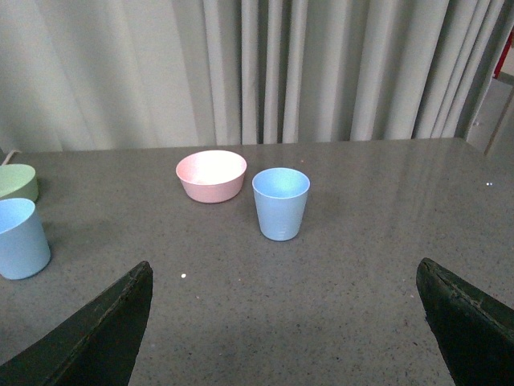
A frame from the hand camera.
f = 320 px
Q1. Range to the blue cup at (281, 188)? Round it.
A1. Around 47 centimetres.

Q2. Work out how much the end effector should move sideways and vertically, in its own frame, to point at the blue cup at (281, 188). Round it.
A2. Right: 3 centimetres, then down: 15 centimetres.

